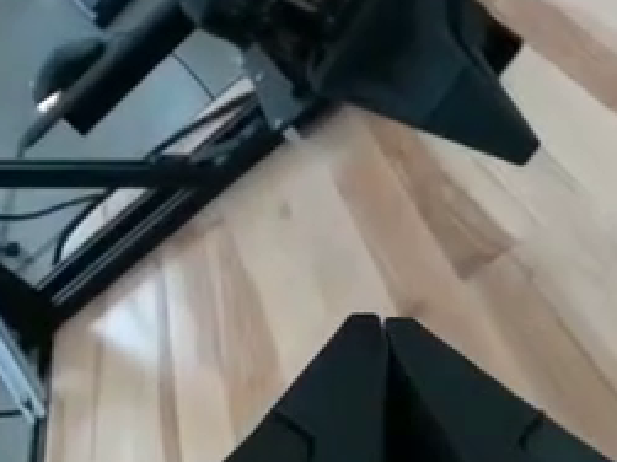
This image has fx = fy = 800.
The camera is separated from pixel (28, 298) by 764 millimetres.
From where the picture was taken, pixel (180, 394) is about 586 millimetres away.
Looking at pixel (6, 315) and pixel (559, 119), the camera sits closer to pixel (559, 119).
Pixel (546, 237) has a depth from the camera of 453 millimetres.
From the viewpoint of this photo, pixel (161, 77) is 1073 millimetres away.
As far as I can tell, pixel (180, 431) is 559 millimetres from the camera.
